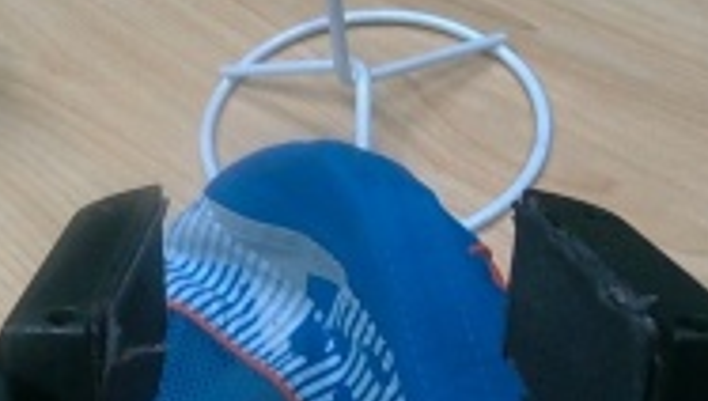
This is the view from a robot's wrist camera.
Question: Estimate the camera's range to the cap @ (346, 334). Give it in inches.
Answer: about 8.5 in

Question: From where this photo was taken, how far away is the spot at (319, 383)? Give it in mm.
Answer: about 223 mm

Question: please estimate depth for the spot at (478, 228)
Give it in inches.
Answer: about 11.9 in

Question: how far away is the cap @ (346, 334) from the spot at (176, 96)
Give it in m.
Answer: about 0.185 m

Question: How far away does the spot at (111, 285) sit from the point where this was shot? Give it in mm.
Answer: about 78 mm

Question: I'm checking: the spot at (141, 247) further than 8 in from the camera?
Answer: no

